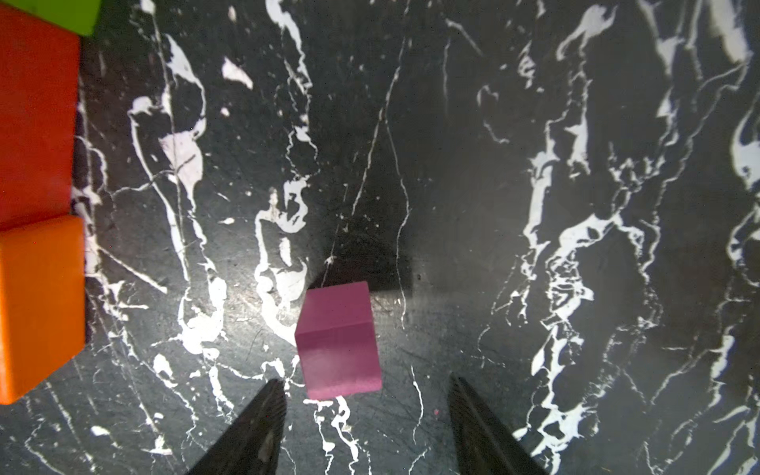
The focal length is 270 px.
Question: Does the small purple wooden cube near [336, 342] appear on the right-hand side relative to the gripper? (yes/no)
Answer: No

